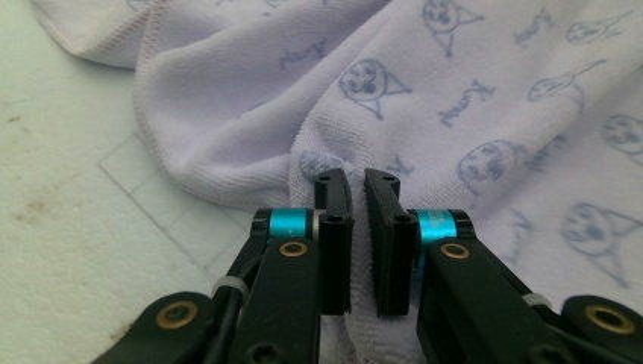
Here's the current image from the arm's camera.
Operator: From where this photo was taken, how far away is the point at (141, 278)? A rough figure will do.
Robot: Approximately 5in
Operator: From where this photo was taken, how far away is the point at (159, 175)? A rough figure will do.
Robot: Approximately 5in
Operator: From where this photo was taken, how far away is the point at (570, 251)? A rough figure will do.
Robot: Approximately 4in
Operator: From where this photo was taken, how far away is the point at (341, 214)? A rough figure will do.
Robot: Approximately 3in
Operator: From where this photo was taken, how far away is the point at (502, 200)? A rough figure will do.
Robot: Approximately 4in
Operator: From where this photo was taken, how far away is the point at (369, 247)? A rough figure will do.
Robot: Approximately 4in
